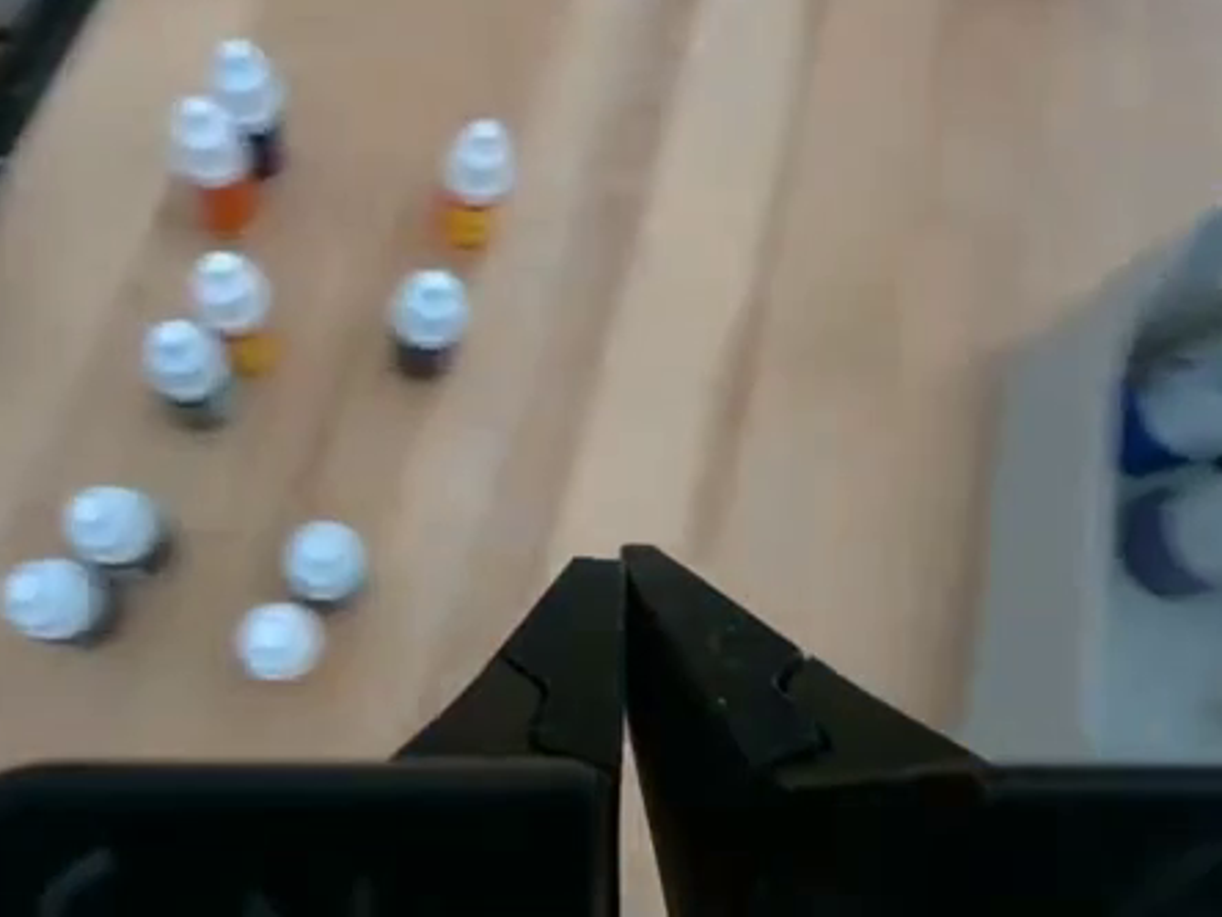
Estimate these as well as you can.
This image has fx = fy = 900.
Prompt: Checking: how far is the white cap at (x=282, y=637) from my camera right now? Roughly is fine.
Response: 8 in

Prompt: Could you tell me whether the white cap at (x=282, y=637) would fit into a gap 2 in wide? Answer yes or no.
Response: yes

